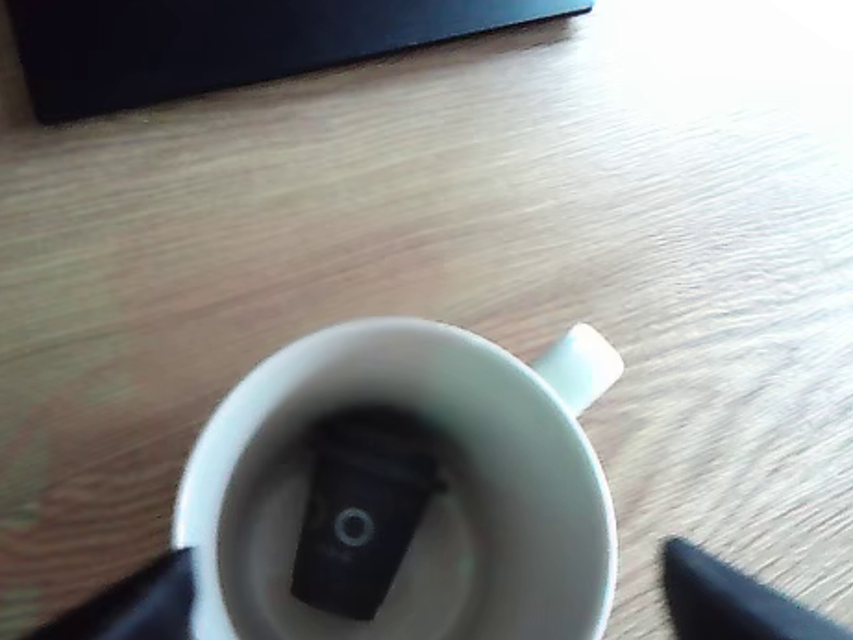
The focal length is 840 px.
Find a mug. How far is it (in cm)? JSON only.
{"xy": [482, 639], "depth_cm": 20.1}
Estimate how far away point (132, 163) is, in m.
0.252
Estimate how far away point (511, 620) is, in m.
0.190
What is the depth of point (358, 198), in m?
0.258
